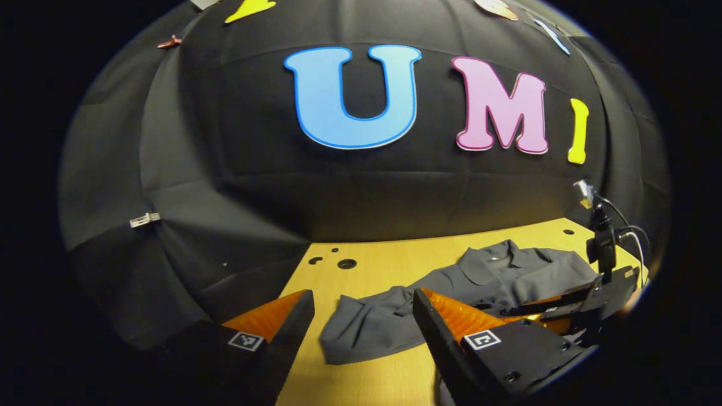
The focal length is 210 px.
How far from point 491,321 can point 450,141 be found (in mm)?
498

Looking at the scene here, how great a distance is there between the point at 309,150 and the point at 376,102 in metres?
0.210

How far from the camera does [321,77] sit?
0.387m

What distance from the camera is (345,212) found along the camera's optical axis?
1.928 ft

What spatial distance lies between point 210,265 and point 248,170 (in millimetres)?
363

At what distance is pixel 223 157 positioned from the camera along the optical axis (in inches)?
18.31

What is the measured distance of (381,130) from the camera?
45.7cm

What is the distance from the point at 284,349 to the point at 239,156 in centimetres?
53.9

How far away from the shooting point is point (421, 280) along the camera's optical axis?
1.451 feet

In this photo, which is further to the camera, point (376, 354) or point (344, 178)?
point (344, 178)

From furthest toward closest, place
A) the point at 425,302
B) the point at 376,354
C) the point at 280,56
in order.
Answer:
the point at 280,56 → the point at 376,354 → the point at 425,302

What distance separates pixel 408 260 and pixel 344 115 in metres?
0.454

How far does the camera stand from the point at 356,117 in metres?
0.441

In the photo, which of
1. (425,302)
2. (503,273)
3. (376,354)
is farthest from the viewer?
(503,273)

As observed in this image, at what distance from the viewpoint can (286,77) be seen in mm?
381

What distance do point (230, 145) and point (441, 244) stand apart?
70.0 cm

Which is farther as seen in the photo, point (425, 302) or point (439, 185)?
point (439, 185)

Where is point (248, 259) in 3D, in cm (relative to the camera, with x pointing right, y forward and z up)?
(-36.7, 57.7, -21.1)

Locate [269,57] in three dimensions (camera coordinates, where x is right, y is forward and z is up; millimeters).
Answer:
(-231, 349, 414)

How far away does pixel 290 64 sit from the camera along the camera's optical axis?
36.3 centimetres

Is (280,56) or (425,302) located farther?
(280,56)

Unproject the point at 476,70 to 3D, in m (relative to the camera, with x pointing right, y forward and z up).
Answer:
(0.310, 0.374, 0.403)

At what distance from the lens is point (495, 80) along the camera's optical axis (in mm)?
378
